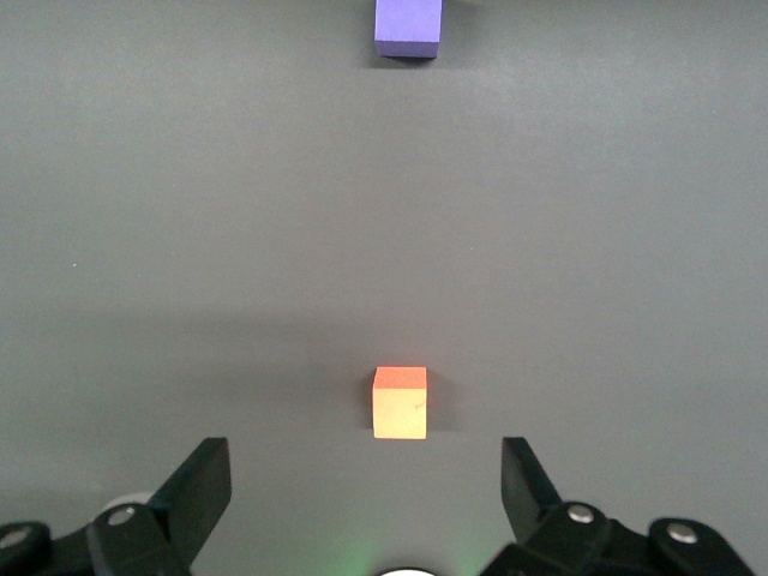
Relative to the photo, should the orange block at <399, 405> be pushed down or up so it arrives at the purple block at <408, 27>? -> up
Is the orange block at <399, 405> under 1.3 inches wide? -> no
